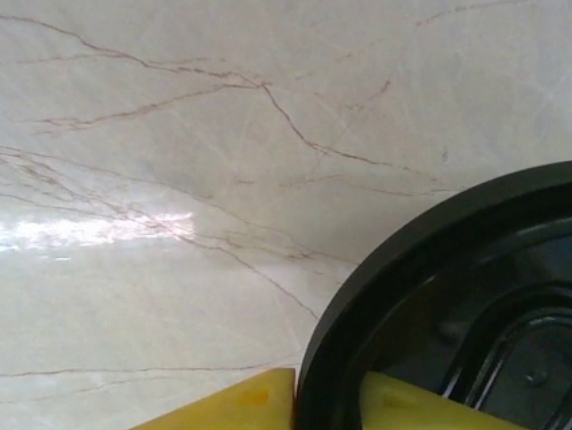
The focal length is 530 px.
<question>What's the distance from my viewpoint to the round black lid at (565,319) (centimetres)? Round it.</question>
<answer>9 cm</answer>
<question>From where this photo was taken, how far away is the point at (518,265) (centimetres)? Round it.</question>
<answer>9 cm</answer>
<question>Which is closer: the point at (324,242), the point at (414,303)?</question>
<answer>The point at (414,303)</answer>
